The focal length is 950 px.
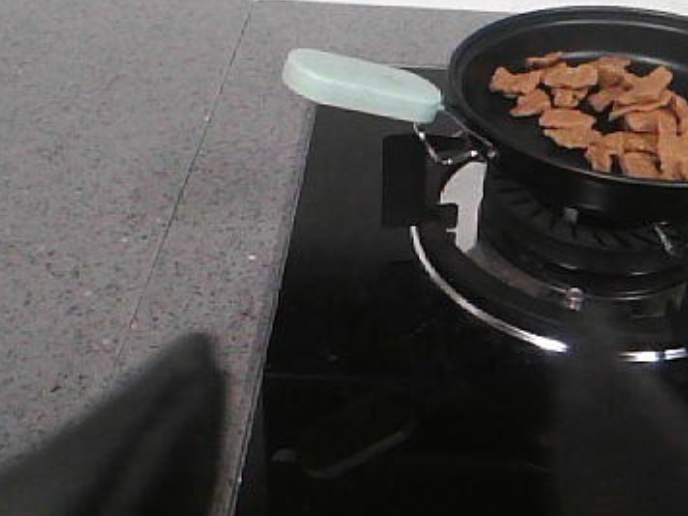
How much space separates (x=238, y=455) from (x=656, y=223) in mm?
181

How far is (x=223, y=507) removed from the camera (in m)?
0.34

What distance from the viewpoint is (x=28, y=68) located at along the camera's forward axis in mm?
592

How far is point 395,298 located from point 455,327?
0.104 feet

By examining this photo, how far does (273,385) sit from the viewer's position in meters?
0.39

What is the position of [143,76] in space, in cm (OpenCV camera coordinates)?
(-12.3, -11.2, 58.8)

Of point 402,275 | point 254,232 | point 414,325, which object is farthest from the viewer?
point 254,232

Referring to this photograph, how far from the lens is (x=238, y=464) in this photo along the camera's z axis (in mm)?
357

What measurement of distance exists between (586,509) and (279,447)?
26.2cm

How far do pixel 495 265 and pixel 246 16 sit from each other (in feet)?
1.05

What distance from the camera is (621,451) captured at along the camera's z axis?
0.355 ft

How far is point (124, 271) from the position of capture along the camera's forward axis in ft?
1.46

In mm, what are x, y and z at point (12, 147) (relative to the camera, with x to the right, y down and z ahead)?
(-178, -60, 524)

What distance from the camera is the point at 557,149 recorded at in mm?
402

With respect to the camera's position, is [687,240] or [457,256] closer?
[687,240]

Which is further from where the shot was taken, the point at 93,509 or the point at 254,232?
the point at 254,232

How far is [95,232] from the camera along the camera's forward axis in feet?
1.53

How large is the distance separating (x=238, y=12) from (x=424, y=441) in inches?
15.68

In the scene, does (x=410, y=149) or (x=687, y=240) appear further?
(x=410, y=149)

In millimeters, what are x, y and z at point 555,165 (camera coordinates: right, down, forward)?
(80, -35, 353)

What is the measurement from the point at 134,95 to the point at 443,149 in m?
0.23

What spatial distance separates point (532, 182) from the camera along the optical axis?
0.37 m

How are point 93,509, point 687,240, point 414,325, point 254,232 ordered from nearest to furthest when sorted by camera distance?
1. point 93,509
2. point 687,240
3. point 414,325
4. point 254,232
